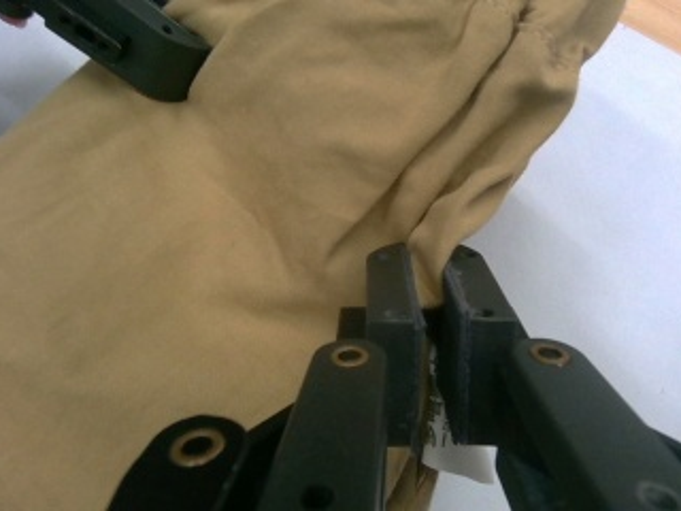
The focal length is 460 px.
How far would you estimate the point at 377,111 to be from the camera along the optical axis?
104mm

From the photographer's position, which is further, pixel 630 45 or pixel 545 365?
pixel 630 45

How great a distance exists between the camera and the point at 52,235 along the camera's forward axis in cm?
12.9

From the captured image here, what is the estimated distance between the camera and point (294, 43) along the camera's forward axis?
11.5 cm

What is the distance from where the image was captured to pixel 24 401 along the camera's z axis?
107 millimetres

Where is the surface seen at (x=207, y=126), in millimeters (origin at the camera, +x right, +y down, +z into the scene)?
(-38, -37, 135)

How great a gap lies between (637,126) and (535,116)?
147 mm

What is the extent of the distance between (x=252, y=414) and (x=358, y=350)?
4.8cm

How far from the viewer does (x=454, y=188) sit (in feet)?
0.322

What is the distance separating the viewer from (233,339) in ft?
0.382

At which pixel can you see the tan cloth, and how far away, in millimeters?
(184,256), 125 millimeters

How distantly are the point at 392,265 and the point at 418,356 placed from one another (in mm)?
24

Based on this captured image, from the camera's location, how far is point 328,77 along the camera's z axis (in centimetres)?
11.0

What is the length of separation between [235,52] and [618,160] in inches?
6.42

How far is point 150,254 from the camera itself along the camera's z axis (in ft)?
0.410

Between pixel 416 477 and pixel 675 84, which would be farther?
pixel 675 84

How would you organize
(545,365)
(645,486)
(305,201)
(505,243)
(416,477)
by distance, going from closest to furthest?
1. (645,486)
2. (545,365)
3. (416,477)
4. (305,201)
5. (505,243)

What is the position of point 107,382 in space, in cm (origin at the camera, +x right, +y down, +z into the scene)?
(-5.3, 2.9, 11.1)
